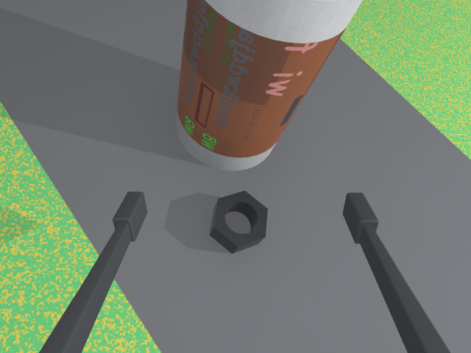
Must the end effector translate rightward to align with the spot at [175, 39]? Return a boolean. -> false
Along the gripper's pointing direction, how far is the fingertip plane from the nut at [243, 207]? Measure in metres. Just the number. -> 0.046
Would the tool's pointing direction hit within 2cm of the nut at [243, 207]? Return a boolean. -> false
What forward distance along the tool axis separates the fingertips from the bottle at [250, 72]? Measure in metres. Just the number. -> 0.032
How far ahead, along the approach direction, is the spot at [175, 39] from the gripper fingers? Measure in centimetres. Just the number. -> 14.8
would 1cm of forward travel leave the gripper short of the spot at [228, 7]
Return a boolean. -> true
